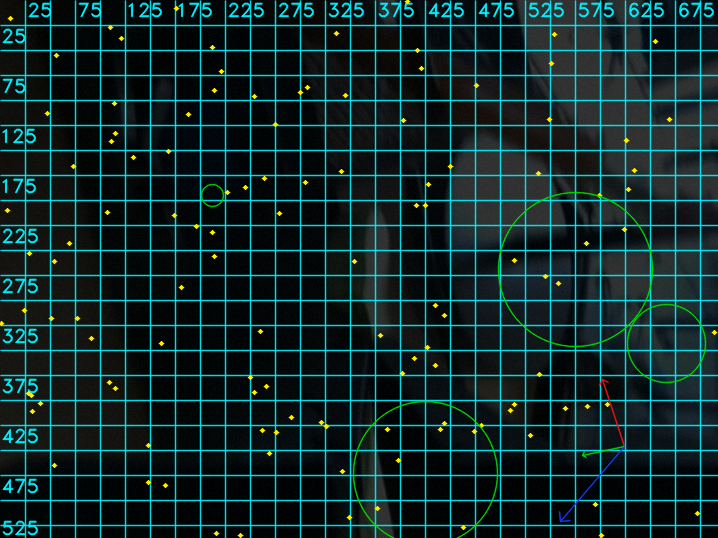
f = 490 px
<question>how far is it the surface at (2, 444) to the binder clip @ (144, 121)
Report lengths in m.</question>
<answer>Approx. 0.104 m</answer>
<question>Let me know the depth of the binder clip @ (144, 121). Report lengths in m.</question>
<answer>Approx. 0.151 m</answer>
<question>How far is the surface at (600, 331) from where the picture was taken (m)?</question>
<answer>Approx. 0.391 m</answer>
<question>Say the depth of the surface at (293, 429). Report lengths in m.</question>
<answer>Approx. 0.063 m</answer>
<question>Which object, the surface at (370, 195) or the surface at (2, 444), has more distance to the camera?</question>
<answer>The surface at (370, 195)</answer>
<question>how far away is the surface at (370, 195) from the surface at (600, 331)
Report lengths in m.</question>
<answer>Approx. 0.251 m</answer>
